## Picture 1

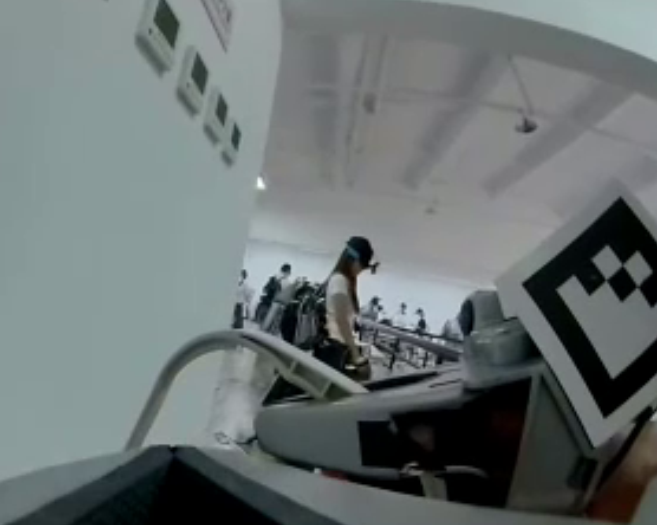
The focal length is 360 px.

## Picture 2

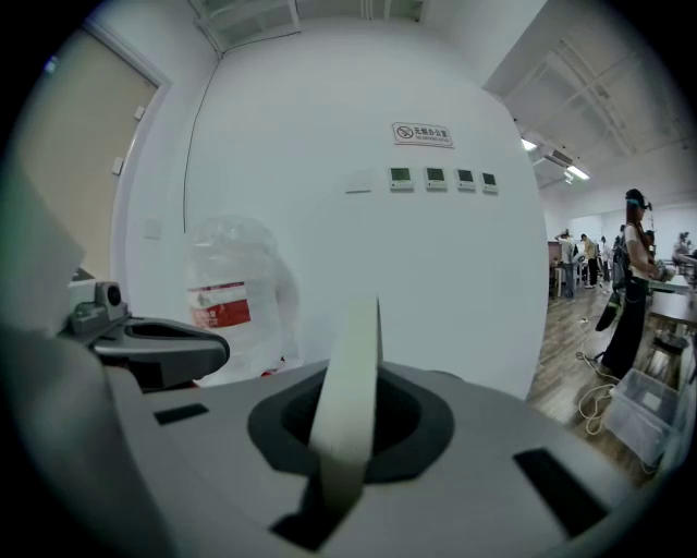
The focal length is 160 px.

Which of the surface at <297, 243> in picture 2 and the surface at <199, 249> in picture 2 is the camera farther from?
It would be the surface at <297, 243> in picture 2.

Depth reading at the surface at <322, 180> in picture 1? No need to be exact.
Roughly 5.77 meters.

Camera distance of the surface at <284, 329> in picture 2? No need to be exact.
That's 0.56 meters.

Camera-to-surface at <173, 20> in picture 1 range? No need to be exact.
0.43 meters.

